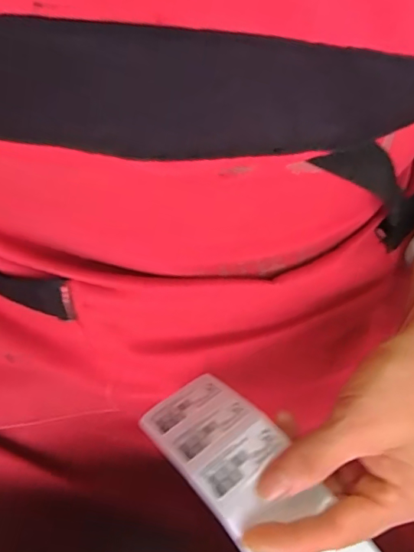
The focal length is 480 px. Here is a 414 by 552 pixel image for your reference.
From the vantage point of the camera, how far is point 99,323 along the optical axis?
0.271 m

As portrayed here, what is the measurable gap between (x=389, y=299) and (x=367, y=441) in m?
0.137

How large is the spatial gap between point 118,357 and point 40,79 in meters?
0.162

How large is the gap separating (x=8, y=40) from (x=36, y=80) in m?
0.013

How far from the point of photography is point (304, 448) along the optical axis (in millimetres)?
223

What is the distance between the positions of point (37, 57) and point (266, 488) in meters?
0.198

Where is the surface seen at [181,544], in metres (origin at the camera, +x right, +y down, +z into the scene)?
(-0.017, 0.178, 0.306)

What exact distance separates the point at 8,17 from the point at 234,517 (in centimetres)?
21.4

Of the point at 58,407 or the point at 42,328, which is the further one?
the point at 58,407

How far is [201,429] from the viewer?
0.851 ft

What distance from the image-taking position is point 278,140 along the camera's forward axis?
202 millimetres

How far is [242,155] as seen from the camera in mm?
200

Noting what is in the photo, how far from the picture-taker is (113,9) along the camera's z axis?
6.39 inches

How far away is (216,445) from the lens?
0.247 metres

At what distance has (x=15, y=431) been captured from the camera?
34.2cm

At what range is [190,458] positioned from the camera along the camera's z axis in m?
0.245

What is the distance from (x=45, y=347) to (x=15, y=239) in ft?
0.249

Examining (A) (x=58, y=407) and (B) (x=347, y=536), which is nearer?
(B) (x=347, y=536)

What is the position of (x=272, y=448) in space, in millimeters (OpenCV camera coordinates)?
(34, 89, 241)

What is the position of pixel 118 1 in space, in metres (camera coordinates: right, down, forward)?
(-0.026, -0.083, 0.161)

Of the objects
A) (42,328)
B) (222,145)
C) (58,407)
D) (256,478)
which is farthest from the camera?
(58,407)

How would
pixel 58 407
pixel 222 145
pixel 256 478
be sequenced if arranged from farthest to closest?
pixel 58 407, pixel 256 478, pixel 222 145

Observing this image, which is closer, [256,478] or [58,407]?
[256,478]
